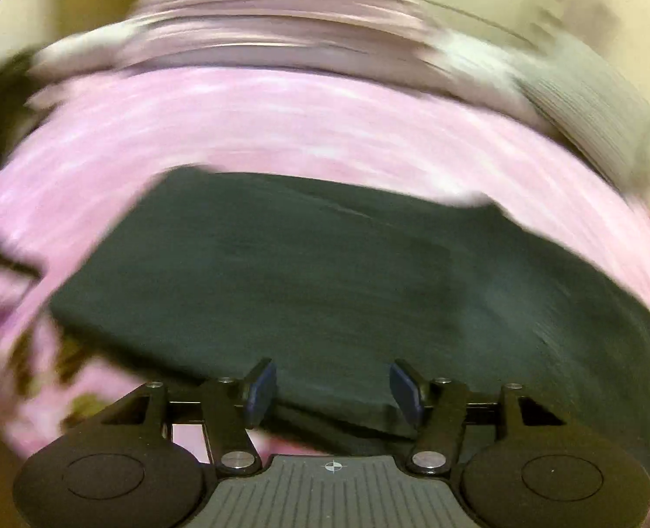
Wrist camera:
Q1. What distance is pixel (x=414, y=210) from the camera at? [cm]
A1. 30.0cm

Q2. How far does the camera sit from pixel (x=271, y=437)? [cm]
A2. 16.7cm

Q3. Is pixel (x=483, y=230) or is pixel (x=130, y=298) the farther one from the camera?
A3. Pixel (x=483, y=230)

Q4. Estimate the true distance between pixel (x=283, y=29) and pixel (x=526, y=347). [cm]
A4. 73.9cm

